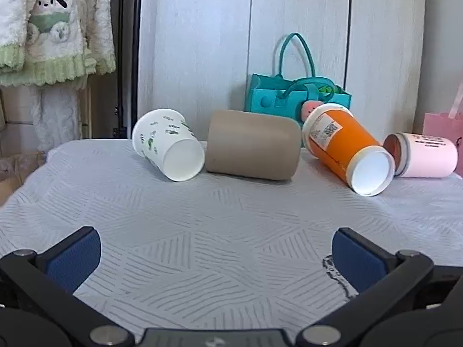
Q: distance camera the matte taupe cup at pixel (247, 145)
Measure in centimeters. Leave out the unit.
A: 39.3
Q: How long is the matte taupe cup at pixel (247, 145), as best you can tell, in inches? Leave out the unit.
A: 4.0
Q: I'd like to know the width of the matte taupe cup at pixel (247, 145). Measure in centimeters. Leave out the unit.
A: 7.2
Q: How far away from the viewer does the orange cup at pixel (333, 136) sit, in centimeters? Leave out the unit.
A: 42.7
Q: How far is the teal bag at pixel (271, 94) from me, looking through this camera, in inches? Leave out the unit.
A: 36.7
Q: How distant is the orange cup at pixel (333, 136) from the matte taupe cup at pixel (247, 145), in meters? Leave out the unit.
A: 0.116
